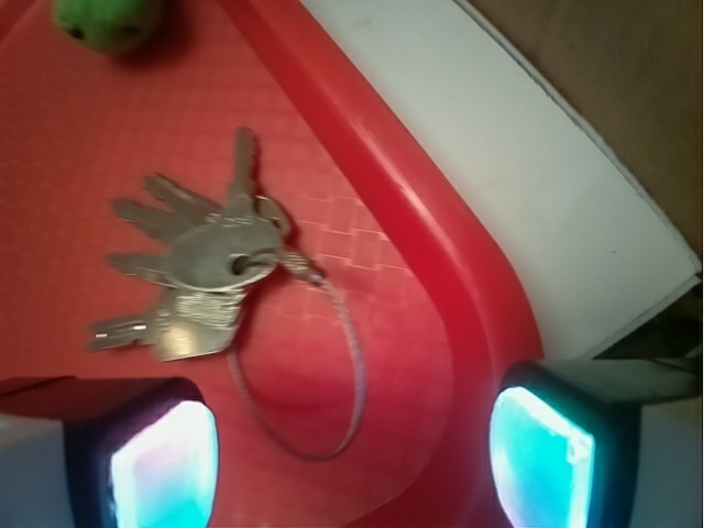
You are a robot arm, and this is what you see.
Judging by depth only, is the point at 184,35 nearer to the viewer than the point at 420,130? Reply YES or NO.
=> NO
How far is the point at 382,84 from where the picture was taken? Answer in a sentence.
=> I'd estimate 147 mm.
I want to know how far the point at 382,84 is from the point at 420,130. Answer in a sentence.
=> It's about 26 mm.
